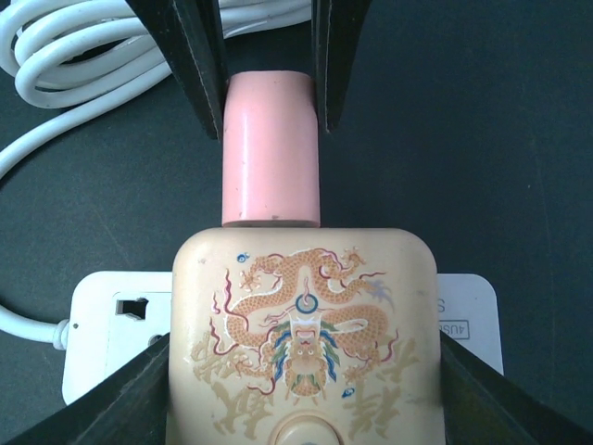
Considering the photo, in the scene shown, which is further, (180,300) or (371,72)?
(371,72)

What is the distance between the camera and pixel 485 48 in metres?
0.216

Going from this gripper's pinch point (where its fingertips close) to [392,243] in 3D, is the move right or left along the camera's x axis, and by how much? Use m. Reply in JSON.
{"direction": "right", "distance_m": 0.019}

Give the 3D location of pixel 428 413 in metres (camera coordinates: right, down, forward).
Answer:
(0.027, 0.038, 0.072)

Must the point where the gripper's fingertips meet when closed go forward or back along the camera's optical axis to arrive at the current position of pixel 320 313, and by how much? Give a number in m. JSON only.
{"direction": "back", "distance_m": 0.022}

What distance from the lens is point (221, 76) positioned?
102 mm

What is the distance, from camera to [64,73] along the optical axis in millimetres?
166

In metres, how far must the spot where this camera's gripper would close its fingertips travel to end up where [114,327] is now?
0.073

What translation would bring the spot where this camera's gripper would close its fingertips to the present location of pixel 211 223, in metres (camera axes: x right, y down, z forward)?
(-0.041, -0.033, 0.076)

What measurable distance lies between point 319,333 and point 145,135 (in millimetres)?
147

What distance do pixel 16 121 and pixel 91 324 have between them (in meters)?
0.114

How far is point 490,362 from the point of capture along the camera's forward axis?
135 millimetres

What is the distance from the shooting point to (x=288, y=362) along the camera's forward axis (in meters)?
0.072

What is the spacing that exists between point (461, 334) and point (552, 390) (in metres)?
0.079

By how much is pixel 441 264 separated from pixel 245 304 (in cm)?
13.5

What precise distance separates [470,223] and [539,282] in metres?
0.046

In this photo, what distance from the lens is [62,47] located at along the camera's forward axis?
0.146 meters

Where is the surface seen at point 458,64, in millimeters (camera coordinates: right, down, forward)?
(97, -93, 211)

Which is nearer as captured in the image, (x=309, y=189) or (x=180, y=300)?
(x=180, y=300)

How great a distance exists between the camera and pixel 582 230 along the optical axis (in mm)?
194

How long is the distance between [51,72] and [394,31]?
18.1 centimetres

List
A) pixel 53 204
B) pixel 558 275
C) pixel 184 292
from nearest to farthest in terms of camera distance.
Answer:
pixel 184 292
pixel 53 204
pixel 558 275

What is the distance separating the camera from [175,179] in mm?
175

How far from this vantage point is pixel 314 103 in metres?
0.106

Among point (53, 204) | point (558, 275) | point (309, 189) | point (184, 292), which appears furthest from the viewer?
point (558, 275)

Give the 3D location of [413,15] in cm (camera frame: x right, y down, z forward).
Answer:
(7.3, -12.5, 21.6)

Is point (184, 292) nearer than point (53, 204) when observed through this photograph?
Yes
